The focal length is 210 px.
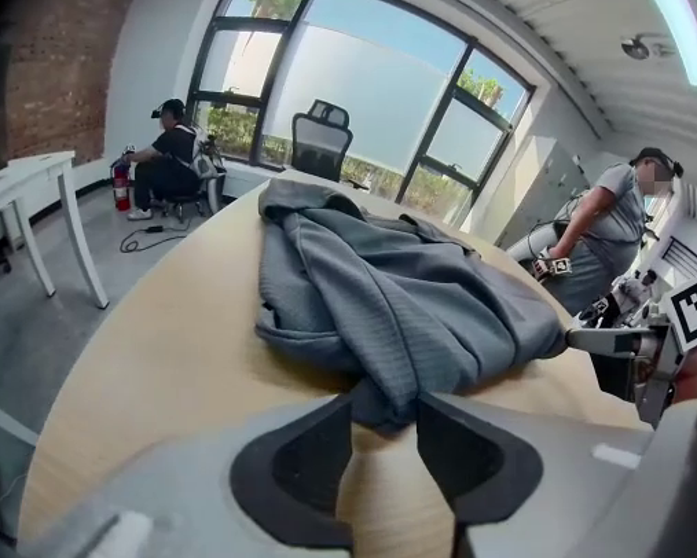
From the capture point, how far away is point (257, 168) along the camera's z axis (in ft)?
6.636

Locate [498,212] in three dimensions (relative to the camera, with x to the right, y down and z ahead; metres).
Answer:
(1.535, -0.731, 1.784)

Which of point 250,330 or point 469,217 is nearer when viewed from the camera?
point 250,330

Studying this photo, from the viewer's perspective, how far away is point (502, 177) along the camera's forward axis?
1.790 metres

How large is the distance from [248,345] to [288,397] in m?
0.051

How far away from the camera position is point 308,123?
1.403 metres

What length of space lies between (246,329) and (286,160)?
244.1cm

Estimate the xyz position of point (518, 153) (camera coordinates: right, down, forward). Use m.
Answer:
(1.743, -1.395, 1.582)

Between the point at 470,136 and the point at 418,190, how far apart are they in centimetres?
87.8

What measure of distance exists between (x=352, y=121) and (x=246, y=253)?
228.9 centimetres

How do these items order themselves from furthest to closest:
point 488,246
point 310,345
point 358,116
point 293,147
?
1. point 358,116
2. point 293,147
3. point 488,246
4. point 310,345

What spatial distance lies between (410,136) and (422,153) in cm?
22.2

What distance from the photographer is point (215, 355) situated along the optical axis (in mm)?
135

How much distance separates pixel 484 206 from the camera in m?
2.002

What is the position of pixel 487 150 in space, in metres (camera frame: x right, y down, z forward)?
(1.565, -1.558, 1.901)

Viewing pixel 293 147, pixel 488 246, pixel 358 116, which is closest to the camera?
pixel 488 246

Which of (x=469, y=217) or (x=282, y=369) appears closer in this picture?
(x=282, y=369)

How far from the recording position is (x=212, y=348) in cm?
13.8

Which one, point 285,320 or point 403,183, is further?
point 403,183

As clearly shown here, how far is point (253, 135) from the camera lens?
1.866m

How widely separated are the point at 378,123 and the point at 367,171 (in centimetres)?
52.6

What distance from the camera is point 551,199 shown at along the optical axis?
1459 millimetres

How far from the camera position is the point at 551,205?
4.893 feet
